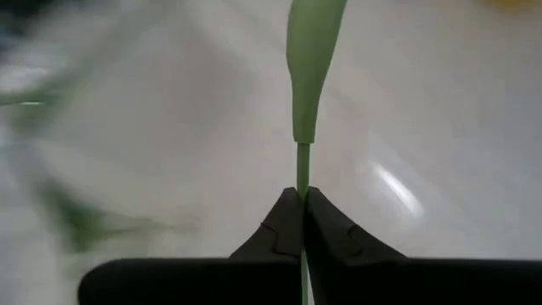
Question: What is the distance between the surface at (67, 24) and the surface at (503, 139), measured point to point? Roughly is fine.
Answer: 56cm.

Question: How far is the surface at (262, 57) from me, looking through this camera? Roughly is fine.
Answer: 28cm.

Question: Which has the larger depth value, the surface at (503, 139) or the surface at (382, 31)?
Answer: The surface at (382, 31).

